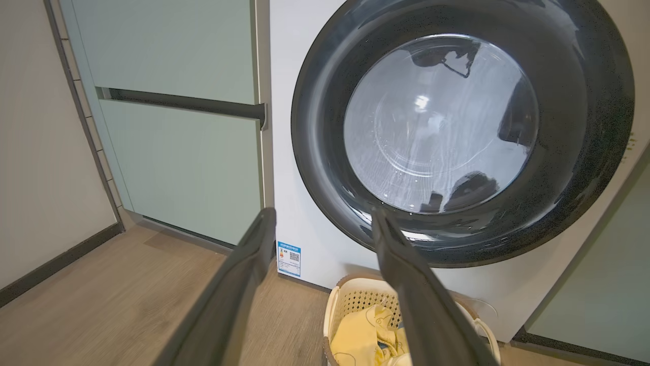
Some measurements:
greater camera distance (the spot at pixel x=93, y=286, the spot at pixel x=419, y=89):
the spot at pixel x=93, y=286
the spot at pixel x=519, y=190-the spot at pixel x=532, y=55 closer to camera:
the spot at pixel x=532, y=55
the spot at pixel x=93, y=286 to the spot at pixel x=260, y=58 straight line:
80 cm
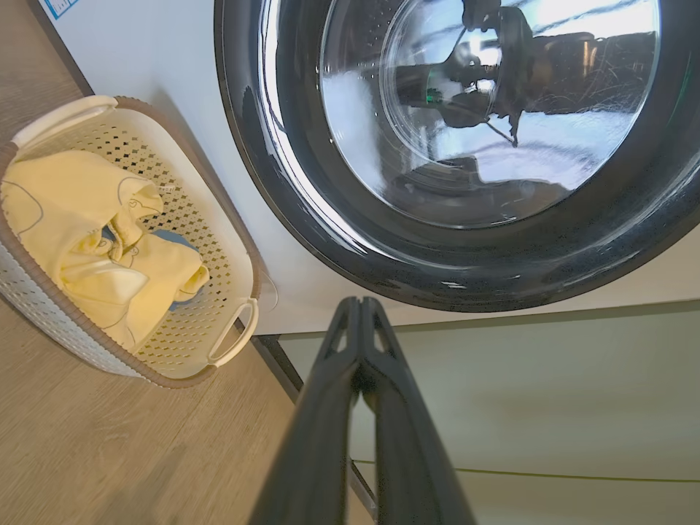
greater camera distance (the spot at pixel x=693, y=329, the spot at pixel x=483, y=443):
the spot at pixel x=483, y=443
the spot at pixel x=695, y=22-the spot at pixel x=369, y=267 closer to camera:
the spot at pixel x=695, y=22
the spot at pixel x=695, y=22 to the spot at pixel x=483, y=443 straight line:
65 cm
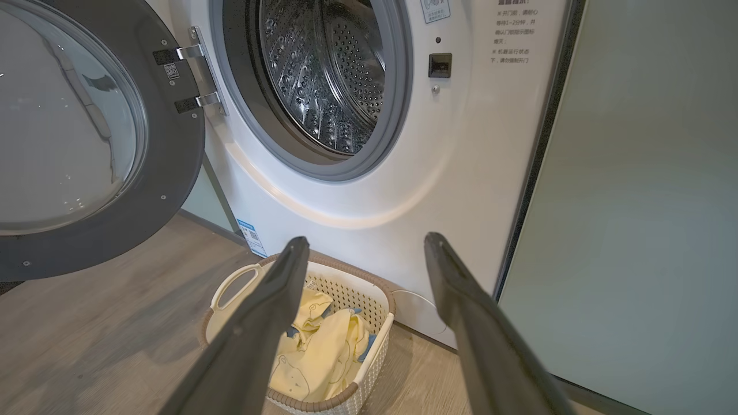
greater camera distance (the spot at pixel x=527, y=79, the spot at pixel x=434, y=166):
the spot at pixel x=434, y=166
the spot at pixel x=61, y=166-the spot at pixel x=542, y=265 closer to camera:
the spot at pixel x=542, y=265
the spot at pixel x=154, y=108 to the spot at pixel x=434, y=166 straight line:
41 cm
